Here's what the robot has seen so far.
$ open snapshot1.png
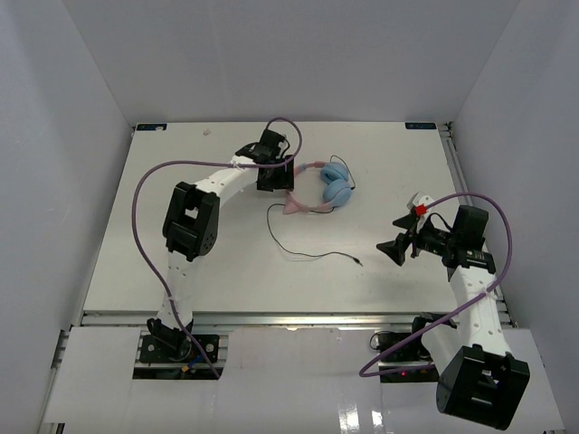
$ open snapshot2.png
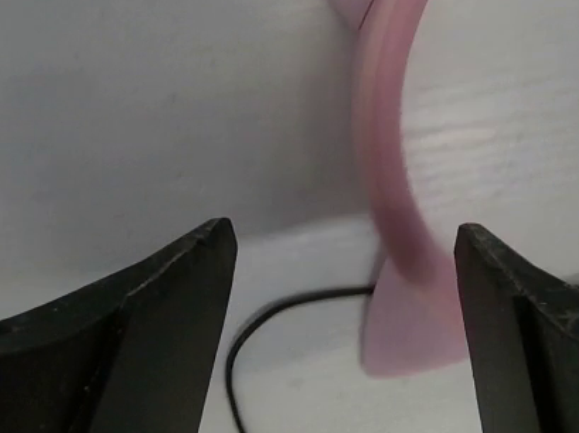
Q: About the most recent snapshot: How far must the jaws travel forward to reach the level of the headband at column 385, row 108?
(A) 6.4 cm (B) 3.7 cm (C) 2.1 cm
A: B
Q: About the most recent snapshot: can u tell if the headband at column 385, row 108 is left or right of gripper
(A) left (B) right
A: B
